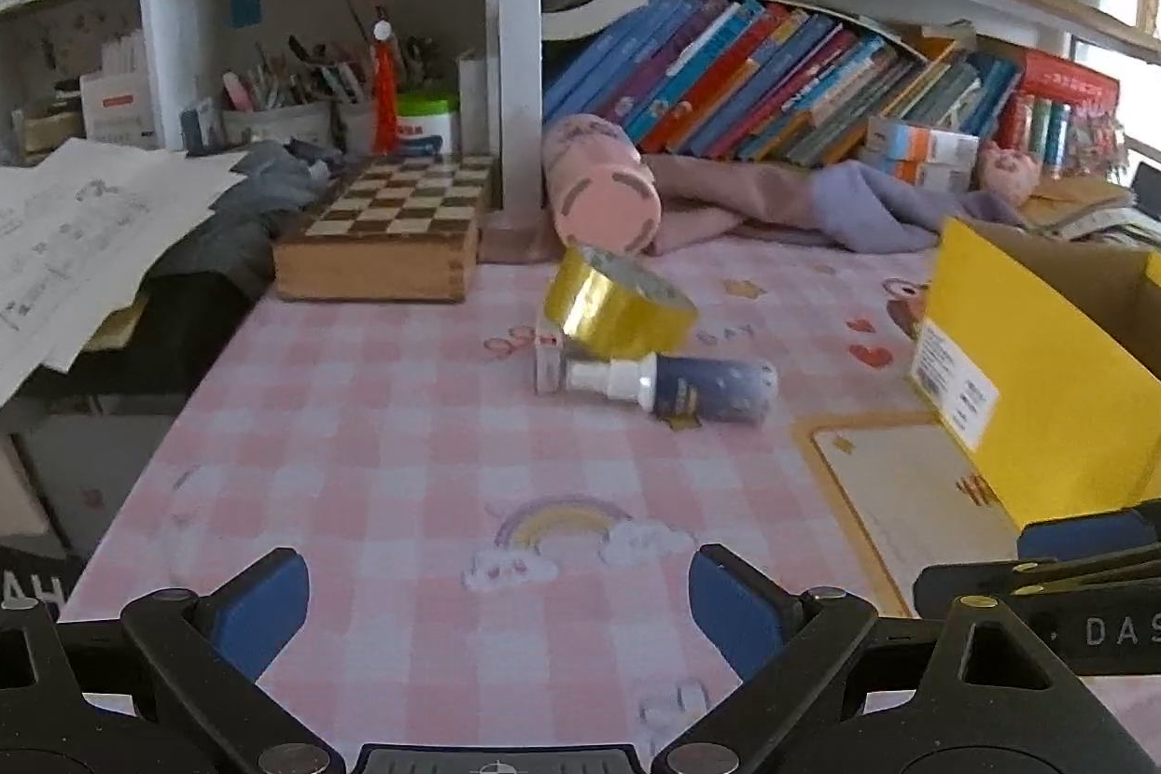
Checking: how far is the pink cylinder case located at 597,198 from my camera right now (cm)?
Approximately 53.7 cm.
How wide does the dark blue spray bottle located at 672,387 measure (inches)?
1.4 in or so.
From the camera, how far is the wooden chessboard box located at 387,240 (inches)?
About 19.5 in.
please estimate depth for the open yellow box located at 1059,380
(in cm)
Maybe 26.7 cm.
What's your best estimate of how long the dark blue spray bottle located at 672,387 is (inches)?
I'd put the dark blue spray bottle located at 672,387 at 4.7 in.
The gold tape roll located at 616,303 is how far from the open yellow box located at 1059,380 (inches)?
Around 9.9 in.
